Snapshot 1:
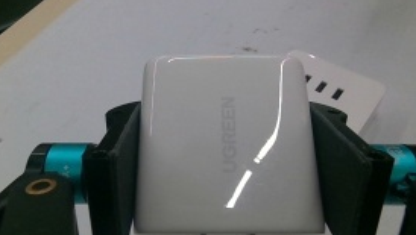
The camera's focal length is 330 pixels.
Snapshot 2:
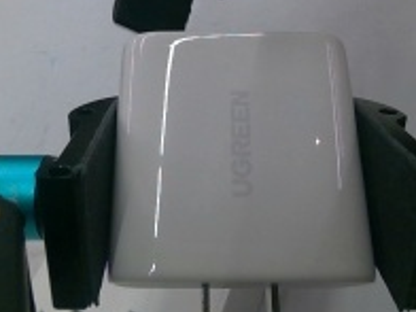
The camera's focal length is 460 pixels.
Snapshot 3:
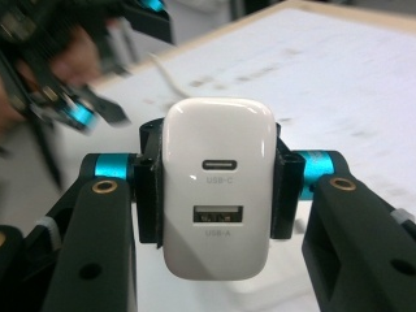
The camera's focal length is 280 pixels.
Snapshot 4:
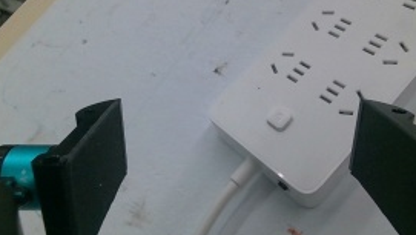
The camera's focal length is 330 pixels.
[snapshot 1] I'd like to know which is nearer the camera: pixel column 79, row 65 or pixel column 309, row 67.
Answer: pixel column 309, row 67
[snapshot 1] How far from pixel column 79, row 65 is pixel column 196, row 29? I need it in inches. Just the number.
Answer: 5.5
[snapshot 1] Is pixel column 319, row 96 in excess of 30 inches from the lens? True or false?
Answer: false
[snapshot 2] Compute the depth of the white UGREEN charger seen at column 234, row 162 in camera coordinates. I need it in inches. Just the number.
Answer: 3.5
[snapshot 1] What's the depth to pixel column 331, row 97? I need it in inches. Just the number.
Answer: 10.5
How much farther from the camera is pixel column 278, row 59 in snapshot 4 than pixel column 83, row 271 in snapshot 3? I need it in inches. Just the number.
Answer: 6.8
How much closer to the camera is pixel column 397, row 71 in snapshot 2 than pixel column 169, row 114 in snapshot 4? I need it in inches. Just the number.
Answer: 1.5
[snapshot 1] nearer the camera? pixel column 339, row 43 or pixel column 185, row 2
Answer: pixel column 339, row 43
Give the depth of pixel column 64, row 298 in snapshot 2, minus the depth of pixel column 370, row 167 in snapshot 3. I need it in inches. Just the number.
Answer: -7.1
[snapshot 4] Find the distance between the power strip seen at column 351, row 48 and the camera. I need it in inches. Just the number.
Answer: 8.2
